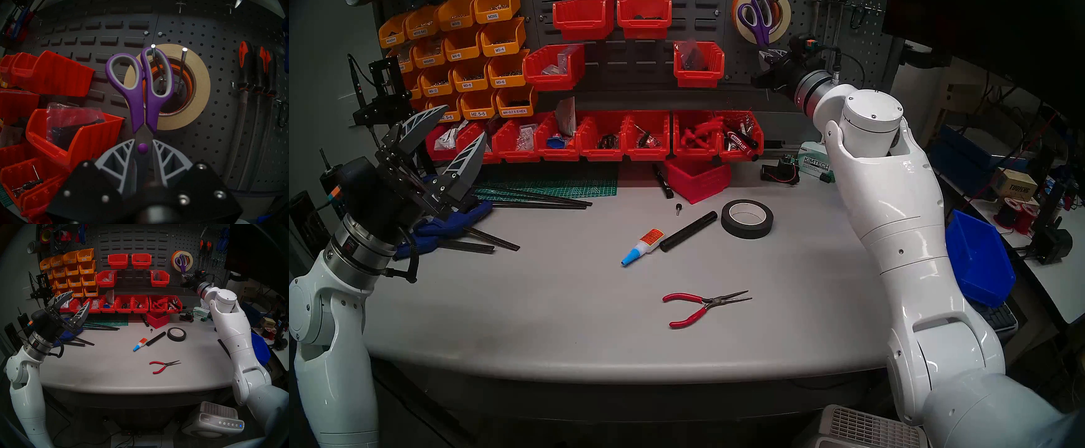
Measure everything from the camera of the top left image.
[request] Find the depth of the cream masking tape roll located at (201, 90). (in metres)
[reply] 0.143 metres
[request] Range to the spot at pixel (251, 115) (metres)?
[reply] 0.224 metres
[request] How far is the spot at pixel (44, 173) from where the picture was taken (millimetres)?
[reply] 288 millimetres
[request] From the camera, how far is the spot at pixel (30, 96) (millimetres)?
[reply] 318 millimetres
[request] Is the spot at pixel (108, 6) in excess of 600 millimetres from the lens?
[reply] No
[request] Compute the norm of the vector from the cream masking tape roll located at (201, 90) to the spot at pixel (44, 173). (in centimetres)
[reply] 43.2 centimetres
